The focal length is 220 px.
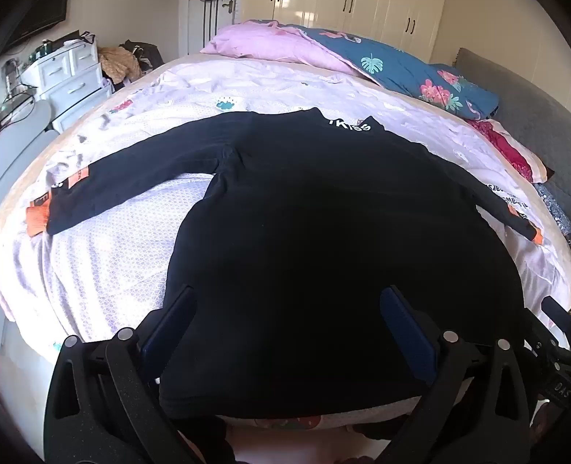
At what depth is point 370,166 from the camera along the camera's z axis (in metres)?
0.300

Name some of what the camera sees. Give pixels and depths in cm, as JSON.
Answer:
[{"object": "bed", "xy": [115, 257], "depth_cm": 16.9}, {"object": "pink pillow", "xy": [265, 46], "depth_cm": 88.3}, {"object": "blue floral quilt", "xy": [414, 71], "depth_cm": 77.2}, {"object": "small black long-sleeved shirt", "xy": [305, 220], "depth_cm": 20.9}]

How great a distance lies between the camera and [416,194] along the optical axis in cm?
27.3

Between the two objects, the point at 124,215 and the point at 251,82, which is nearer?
the point at 124,215

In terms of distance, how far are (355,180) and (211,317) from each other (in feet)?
0.754

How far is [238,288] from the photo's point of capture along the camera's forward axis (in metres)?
0.156

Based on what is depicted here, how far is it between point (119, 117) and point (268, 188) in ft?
1.376

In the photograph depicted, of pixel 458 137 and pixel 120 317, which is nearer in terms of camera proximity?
pixel 120 317

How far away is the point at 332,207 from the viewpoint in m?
0.230

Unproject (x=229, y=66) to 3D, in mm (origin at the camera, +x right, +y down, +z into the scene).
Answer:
(-175, -509, 536)

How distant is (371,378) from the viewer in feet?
0.430

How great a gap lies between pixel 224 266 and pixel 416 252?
0.188 m

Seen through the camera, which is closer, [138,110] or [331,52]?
[138,110]

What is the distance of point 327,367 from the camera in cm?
13.5

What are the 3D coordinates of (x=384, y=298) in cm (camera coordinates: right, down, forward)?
(5.2, 3.5, 10.5)

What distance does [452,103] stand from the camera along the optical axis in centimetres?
82.1

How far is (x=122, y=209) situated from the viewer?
200 mm

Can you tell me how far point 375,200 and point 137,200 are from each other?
0.278m
